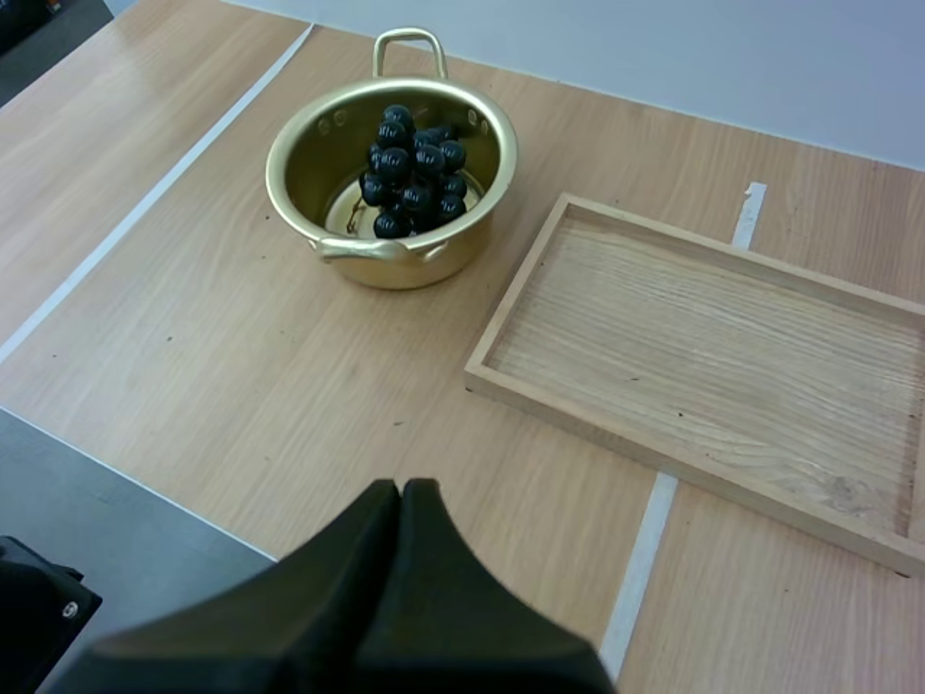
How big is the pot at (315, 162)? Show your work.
Real span ≈ 16.0 cm
Opposite edges: (327, 94), (476, 253)
Span in pixels = sqrt((476 - 327)^2 + (253 - 94)^2) = 218 px
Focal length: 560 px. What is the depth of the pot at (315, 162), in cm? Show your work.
Depth = focal length * real span / span in pixels = 560 * 16.0 / 218 = 41.1 cm
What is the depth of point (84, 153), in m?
0.50
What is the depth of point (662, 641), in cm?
28.4
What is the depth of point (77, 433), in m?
0.36
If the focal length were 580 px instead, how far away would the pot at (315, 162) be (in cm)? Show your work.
Depth = focal length * real span / span in pixels = 580 * 16.0 / 218 = 42.6 cm
